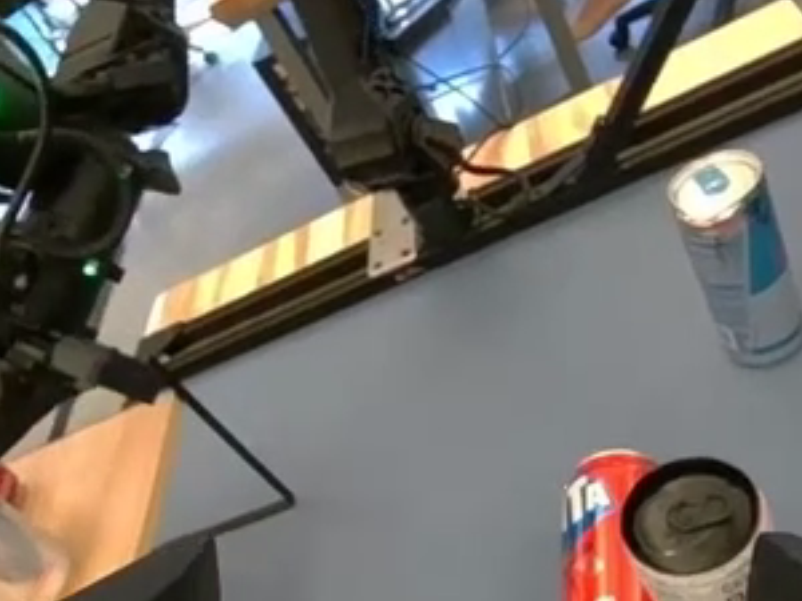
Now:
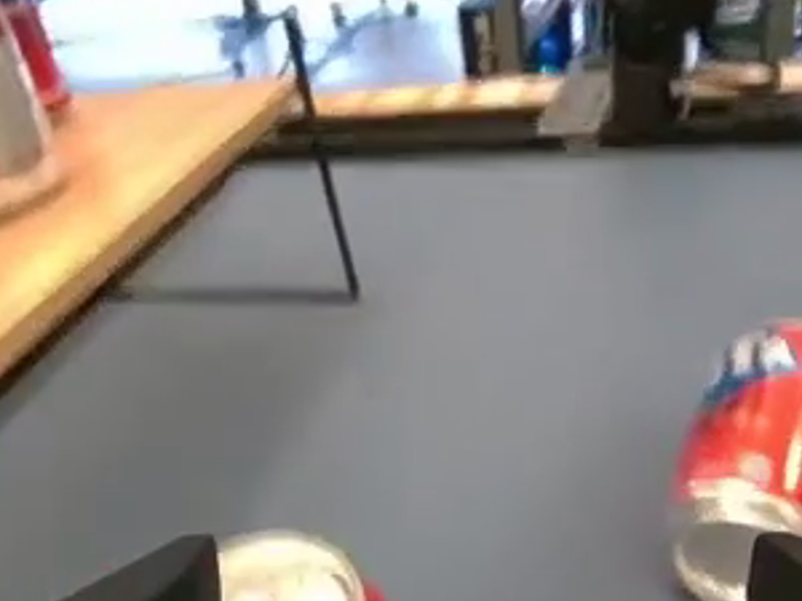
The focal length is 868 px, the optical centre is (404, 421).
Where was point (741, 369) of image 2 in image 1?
[578, 518]
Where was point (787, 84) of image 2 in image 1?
[546, 155]
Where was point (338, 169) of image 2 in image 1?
[228, 366]
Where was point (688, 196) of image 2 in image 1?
[507, 299]
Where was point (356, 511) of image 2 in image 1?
out of view
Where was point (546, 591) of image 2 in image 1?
out of view
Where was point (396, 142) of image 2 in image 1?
[264, 324]
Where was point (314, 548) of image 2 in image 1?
out of view
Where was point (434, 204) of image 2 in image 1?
[317, 377]
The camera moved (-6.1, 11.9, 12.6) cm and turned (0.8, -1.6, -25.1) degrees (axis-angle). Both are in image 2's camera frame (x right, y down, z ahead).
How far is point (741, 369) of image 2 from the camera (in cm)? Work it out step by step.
Same point in image 1: (578, 518)
Lens distortion: small
Corrected for the turn = (578, 518) rotated by (-0.8, 1.6, 25.1) degrees = (542, 601)
Shift in y = 601 - 369 = 232 px
Pixels from centre = 601 - 421 = 180 px
Depth = (focal length · move down - pixels from centre · move ahead) / shift = (868 · 11.9 - 180 · 12.6) / 232 = (10329.2 - 2268) / 232 = 8061.2 / 232 = 34.7 cm
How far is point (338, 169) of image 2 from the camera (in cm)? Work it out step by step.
Same point in image 1: (228, 366)
Lens distortion: small
Corrected for the turn = (228, 366) rotated by (-0.8, 1.6, 25.1) degrees = (290, 314)
Shift in y = 314 - 169 = 145 px
Pixels from centre = 314 - 421 = -107 px
Depth = (focal length · move down - pixels from centre · move ahead) / shift = (868 · 11.9 - (-107) · 12.6) / 145 = (10329.2 - (-1348.2)) / 145 = 11677.4 / 145 = 80.5 cm
